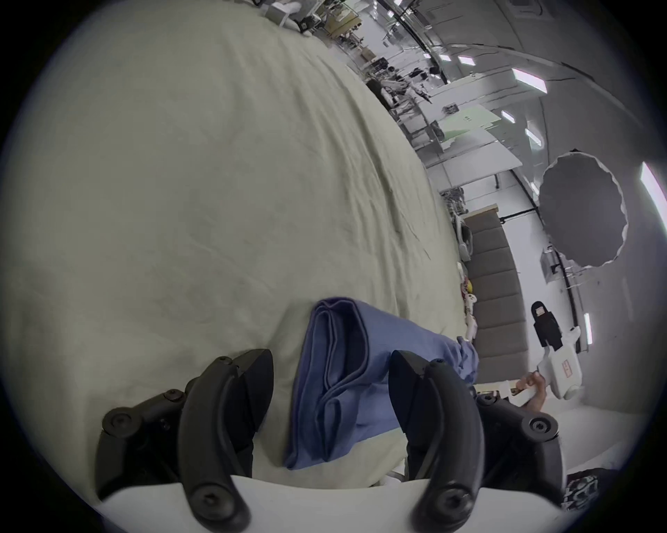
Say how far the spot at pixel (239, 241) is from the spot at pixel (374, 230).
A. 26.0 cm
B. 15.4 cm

B

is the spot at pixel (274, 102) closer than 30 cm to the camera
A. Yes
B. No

A

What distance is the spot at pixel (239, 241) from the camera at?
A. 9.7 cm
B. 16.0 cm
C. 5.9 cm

A

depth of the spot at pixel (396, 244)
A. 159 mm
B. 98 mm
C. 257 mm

C

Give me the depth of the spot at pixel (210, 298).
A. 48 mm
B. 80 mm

B

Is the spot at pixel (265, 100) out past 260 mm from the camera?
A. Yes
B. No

B

